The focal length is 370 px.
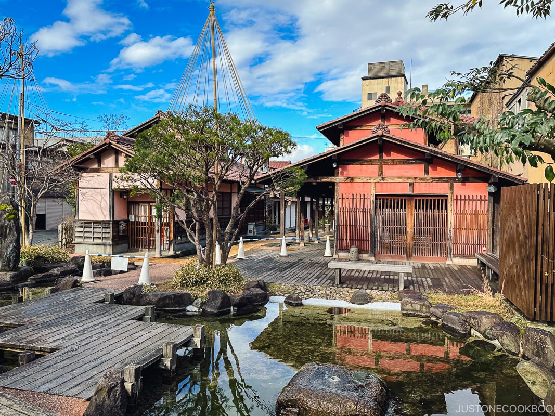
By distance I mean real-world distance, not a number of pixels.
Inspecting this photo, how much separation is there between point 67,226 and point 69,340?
12.9 meters

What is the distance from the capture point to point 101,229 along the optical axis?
15643 mm

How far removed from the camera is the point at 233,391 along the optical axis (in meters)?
5.26

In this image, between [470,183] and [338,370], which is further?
[470,183]

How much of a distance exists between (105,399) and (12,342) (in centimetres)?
289

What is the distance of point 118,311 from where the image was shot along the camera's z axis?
25.6ft

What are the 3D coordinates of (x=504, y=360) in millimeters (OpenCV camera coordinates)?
(3767, 2527, 6043)

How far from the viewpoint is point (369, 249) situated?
13.5 metres

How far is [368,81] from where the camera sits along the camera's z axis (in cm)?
5134

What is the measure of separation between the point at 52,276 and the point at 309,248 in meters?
10.6

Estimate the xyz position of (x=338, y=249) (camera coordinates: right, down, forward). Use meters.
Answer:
(2.33, 1.60, 13.99)

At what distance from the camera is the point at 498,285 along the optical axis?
9221 millimetres

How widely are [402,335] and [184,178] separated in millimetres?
6366

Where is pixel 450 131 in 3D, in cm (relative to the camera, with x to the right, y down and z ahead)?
(242, -107, 513)

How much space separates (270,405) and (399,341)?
3202 millimetres

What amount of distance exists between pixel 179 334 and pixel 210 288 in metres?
3.00

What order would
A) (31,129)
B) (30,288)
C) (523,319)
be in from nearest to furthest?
(523,319) → (30,288) → (31,129)

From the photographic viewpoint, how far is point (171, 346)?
557 cm

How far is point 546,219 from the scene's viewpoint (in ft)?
20.9

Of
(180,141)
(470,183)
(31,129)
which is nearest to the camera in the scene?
(180,141)

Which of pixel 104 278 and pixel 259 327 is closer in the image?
pixel 259 327

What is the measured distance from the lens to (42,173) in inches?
636

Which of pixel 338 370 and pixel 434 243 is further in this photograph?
pixel 434 243
